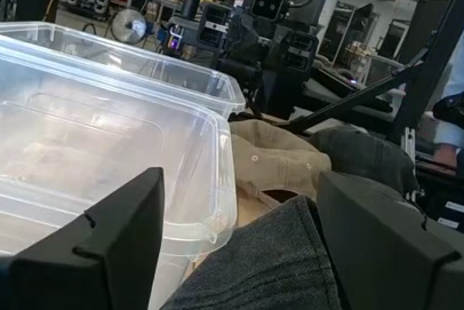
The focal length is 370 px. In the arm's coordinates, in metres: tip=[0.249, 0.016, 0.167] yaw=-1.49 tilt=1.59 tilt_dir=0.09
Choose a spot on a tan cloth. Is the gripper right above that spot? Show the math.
Tan cloth: pixel (281, 164)
Going straight down, the gripper lands at: (202, 306)
Offset right in the image ≈ 0.116 m
Offset up in the image ≈ 0.336 m
Image right, in the arm's axes = (cos(yaw), sin(yaw)) = (cos(-1.49), sin(-1.49)) = (0.081, -0.997)
Image up, in the arm's axes = (-sin(yaw), cos(yaw)) = (0.997, 0.081)
Move = offset right · image right + offset up · image up = 0.116 · (0.081, -0.997) + 0.336 · (0.997, 0.081) = (0.344, -0.088) m
Target = tip + move = (0.249, 0.016) + (0.344, -0.088) = (0.593, -0.072) m
Distance to move = √(0.344² + (-0.088)²) = 0.355 m
Lined up (within 0.02 m)? 0.355 ≥ 0.02, so no
